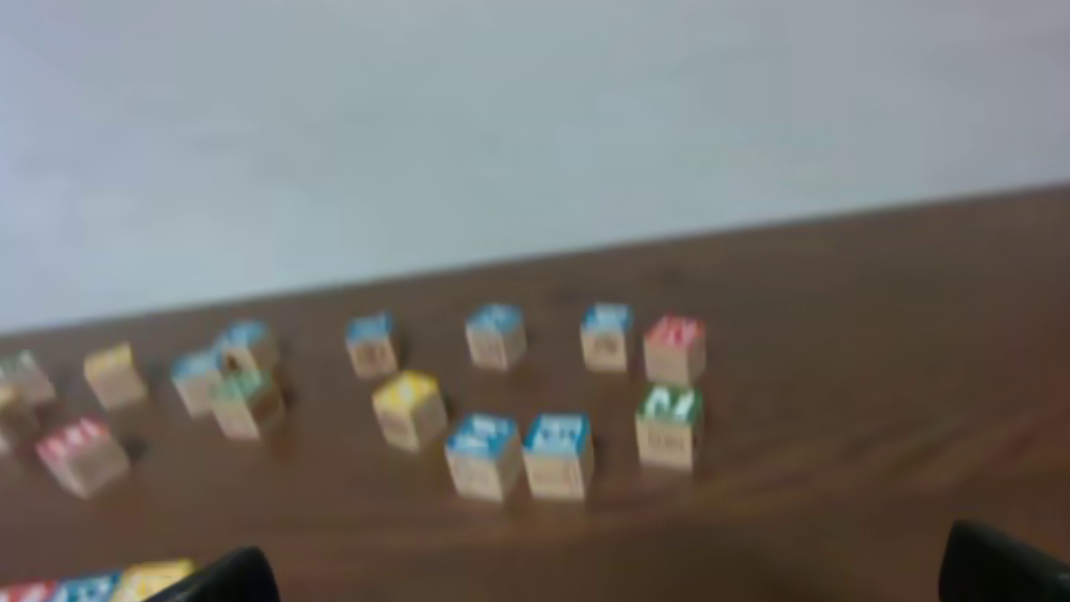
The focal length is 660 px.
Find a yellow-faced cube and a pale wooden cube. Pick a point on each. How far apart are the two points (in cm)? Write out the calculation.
Yellow-faced cube: pixel (406, 398), depth ≈ 38.3 cm
Pale wooden cube: pixel (675, 336), depth ≈ 40.9 cm
Gap in the image plane ≈ 16.4 cm
Depth gap = 40.9 − 38.3 = 2.6 cm
Straight-line distance = √(gap in the image plane² + depth gap²) = √(16.4² + 2.6²) = 16.6 cm
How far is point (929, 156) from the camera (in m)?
0.61
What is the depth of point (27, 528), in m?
0.37
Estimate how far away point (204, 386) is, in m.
0.45
